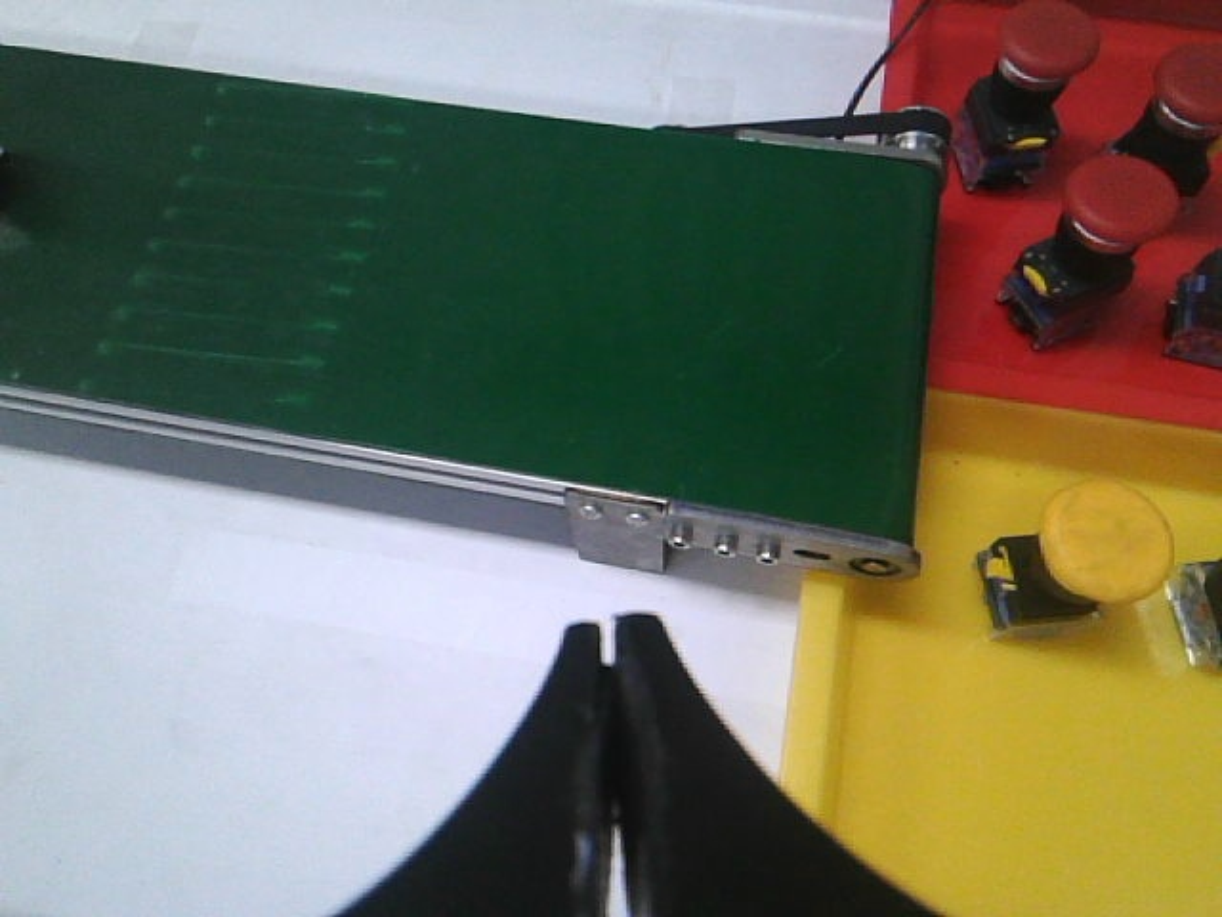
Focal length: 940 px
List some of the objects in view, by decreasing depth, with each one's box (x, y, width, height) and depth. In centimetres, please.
red tray: [884, 0, 338, 430]; 38.6 cm
red push button: [1155, 42, 67, 86]; 35.2 cm
green conveyor belt: [0, 48, 939, 495]; 32.9 cm
red push button: [1064, 155, 116, 97]; 32.8 cm
yellow tray: [783, 392, 439, 525]; 32.5 cm
yellow push button: [1039, 480, 135, 124]; 28.2 cm

